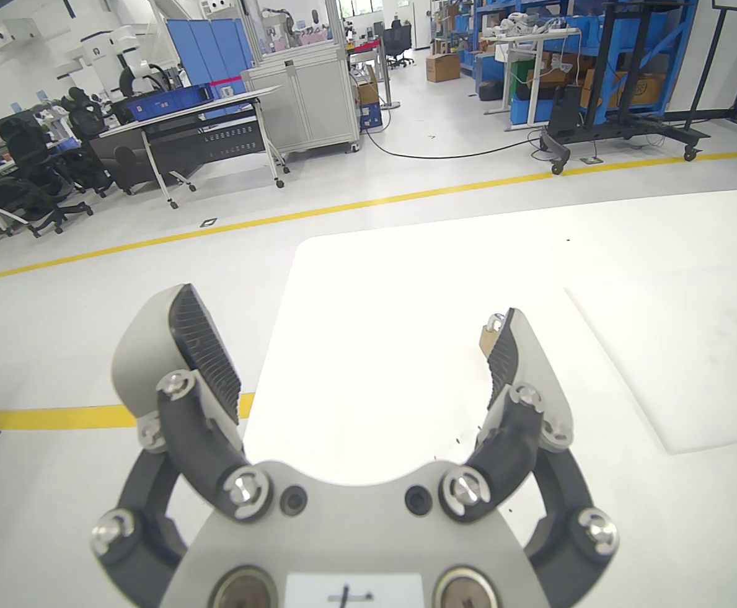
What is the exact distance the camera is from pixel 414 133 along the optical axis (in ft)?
9.396

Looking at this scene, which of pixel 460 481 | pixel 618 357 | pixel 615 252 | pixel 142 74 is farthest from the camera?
pixel 142 74

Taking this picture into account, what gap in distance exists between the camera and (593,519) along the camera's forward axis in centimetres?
6.4

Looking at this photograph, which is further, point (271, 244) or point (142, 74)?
point (142, 74)

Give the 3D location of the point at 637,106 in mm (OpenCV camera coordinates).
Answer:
(1995, -1460, 2011)

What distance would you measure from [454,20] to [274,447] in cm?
597.4

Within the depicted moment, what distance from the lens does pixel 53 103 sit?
104.98 inches

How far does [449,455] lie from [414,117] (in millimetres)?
3754

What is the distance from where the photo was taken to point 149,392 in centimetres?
8.4

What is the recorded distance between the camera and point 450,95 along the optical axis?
11.931 ft

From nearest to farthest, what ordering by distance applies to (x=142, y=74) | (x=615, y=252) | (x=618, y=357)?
(x=618, y=357), (x=615, y=252), (x=142, y=74)

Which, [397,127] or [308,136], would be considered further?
[397,127]

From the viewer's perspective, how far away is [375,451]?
26.9 centimetres

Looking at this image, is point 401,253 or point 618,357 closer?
point 618,357

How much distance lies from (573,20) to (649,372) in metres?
2.876

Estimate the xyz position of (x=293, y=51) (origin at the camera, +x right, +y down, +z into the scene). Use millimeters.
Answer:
(-618, -2078, 2299)

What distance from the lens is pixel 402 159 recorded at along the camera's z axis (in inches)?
97.41

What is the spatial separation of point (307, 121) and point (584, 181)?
228.7 cm

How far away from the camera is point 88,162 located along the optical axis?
313.4cm

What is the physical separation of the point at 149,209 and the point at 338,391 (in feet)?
10.707

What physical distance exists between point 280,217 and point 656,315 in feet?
6.916

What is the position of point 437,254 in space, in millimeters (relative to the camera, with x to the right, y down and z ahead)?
(102, -73, 436)

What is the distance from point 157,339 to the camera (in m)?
0.087
